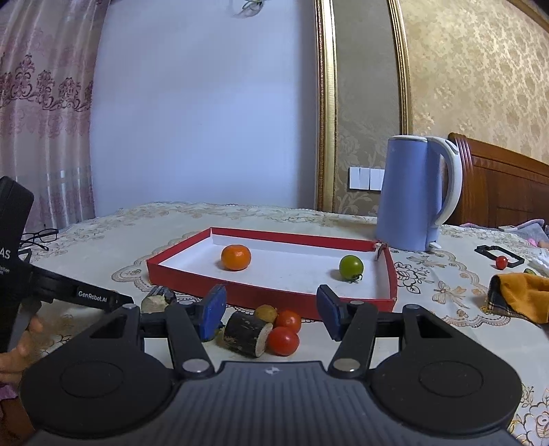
**Suppose the frame were flipped horizontally; would the orange mandarin at pixel (x=236, y=257) then be rightward of the blue kettle?
[A] no
[B] yes**
B

**To make the orange mandarin at pixel (x=236, y=257) bump the blue kettle by a sideways shove, should the shove go leftward or rightward, as the camera sees it?
[A] leftward
[B] rightward**
B

